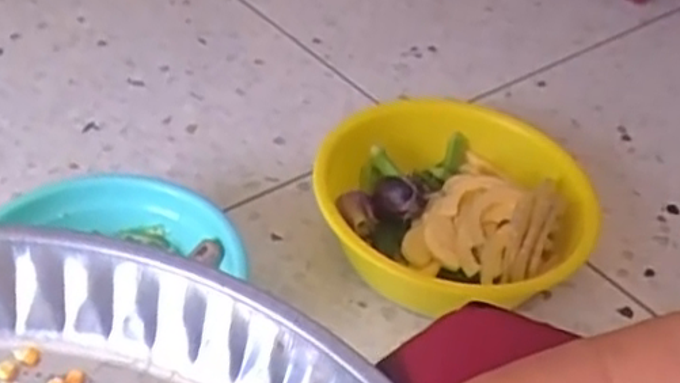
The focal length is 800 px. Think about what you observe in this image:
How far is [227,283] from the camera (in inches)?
16.60

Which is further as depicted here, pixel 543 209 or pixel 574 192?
pixel 574 192

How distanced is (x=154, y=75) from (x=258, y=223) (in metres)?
0.425

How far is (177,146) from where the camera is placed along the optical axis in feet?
4.104

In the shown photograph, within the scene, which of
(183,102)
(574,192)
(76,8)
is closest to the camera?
(574,192)

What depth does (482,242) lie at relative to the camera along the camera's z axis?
0.986m

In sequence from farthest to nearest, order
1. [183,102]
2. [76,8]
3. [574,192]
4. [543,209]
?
[76,8]
[183,102]
[574,192]
[543,209]

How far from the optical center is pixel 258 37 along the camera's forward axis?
1.519 meters

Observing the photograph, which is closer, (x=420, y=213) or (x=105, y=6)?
(x=420, y=213)

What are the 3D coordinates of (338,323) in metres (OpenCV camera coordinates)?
(-0.002, 0.166, 1.011)

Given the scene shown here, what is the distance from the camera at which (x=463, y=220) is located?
100.2 centimetres

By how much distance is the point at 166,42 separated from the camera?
58.83 inches

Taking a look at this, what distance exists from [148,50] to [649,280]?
3.040 ft

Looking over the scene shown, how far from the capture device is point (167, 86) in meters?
1.376

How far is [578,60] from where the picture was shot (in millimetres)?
1542

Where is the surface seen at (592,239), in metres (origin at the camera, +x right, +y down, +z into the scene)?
(0.339, 0.065, 1.076)

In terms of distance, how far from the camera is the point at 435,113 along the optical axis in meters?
1.201

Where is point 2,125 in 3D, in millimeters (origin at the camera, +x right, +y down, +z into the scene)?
(-522, -102, 1234)

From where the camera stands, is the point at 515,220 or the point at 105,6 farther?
the point at 105,6

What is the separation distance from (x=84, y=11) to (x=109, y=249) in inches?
48.24

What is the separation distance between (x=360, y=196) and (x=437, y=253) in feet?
0.453

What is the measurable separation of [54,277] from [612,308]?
807mm

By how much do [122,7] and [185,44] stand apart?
0.178m
